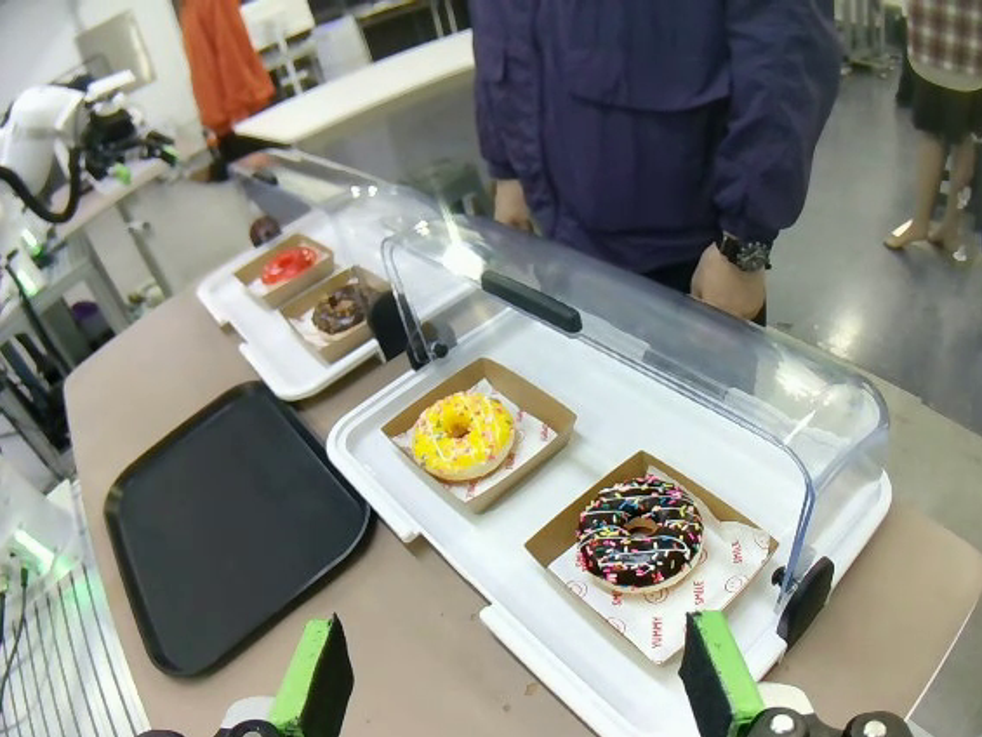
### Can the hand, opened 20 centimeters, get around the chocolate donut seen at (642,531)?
yes

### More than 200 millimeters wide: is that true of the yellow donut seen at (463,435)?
no

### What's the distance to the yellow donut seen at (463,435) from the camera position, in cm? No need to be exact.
approximately 57 centimeters

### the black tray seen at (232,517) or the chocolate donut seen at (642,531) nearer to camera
the chocolate donut

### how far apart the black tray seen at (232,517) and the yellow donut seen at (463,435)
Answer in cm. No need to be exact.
approximately 26 centimeters

